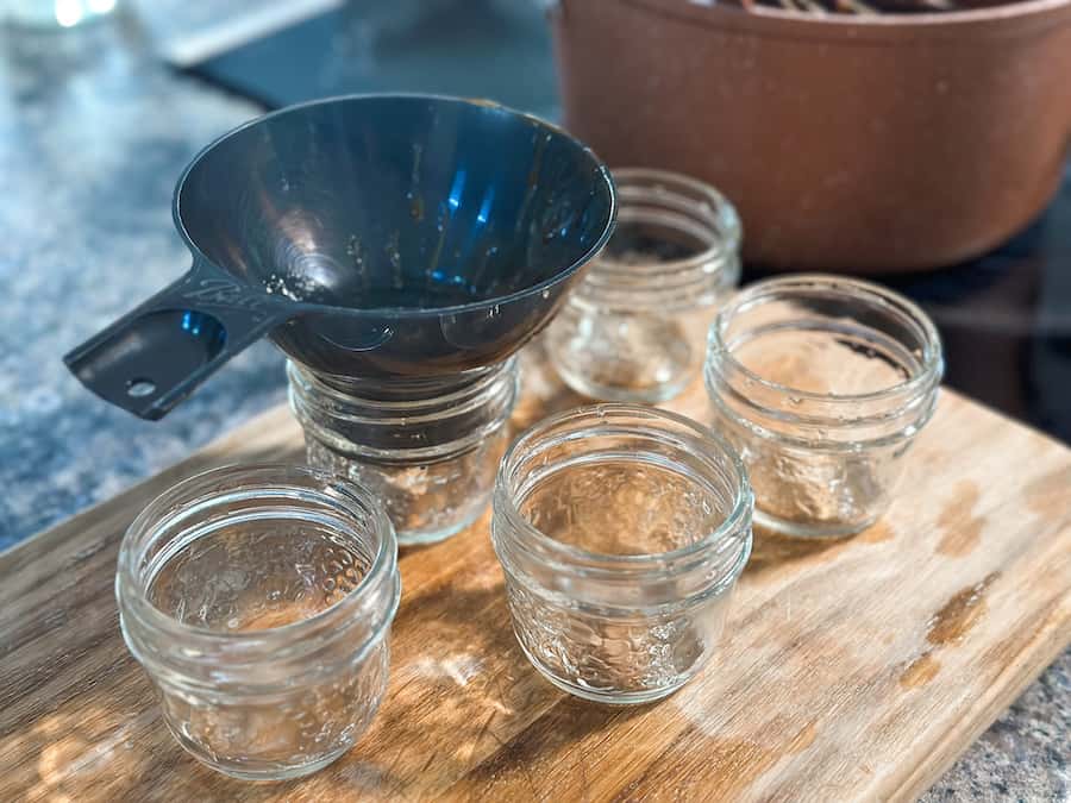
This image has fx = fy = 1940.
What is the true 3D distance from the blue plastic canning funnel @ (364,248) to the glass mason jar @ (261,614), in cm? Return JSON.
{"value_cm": 11.9}
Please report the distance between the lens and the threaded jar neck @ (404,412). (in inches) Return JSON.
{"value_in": 21.6}
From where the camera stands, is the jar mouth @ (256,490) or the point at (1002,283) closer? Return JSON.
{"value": "jar mouth @ (256,490)"}
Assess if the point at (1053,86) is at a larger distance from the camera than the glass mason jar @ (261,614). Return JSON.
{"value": true}
